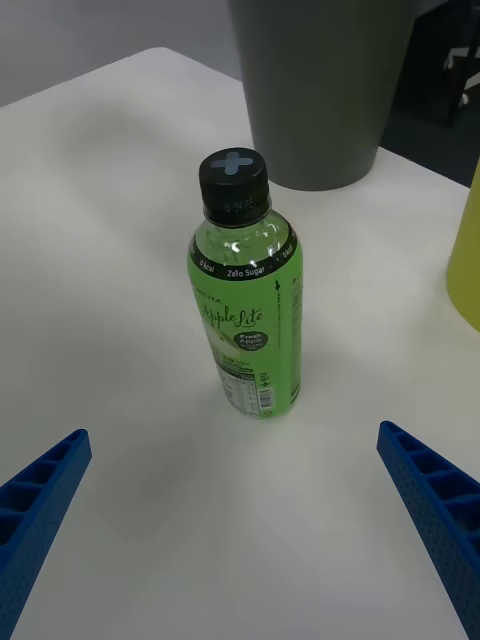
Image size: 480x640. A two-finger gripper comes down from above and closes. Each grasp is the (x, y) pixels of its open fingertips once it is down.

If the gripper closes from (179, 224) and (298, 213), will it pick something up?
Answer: Yes

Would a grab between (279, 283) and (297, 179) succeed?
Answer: No

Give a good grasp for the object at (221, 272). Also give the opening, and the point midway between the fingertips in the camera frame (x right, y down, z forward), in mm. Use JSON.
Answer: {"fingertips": [[159, 226], [316, 237]], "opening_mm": 77, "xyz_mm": [-1, -44, 188]}

